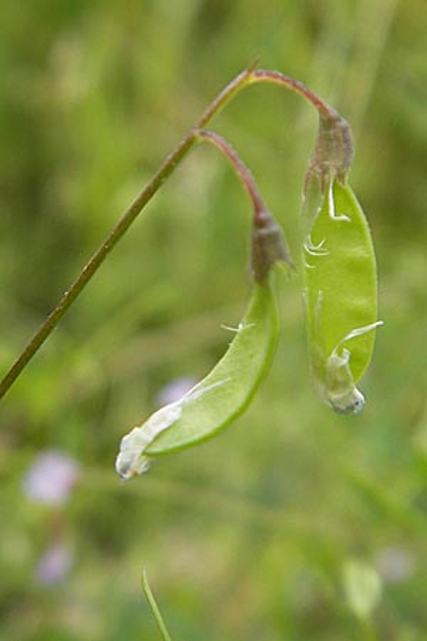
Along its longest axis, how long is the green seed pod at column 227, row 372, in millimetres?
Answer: The longest measurement of the green seed pod at column 227, row 372 is around 12 mm.
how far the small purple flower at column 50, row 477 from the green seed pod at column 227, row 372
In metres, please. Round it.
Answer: The distance of the small purple flower at column 50, row 477 from the green seed pod at column 227, row 372 is about 0.06 m.
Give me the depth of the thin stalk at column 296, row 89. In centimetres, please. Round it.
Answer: The camera sees the thin stalk at column 296, row 89 at a depth of 8 cm.
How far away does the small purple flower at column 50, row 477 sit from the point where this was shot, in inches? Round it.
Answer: The small purple flower at column 50, row 477 has a depth from the camera of 5 in.
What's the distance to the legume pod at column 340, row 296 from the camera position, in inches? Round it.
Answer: From where the picture was taken, the legume pod at column 340, row 296 is about 3 in away.
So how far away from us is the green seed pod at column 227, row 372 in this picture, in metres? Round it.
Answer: The green seed pod at column 227, row 372 is at a depth of 0.08 m.
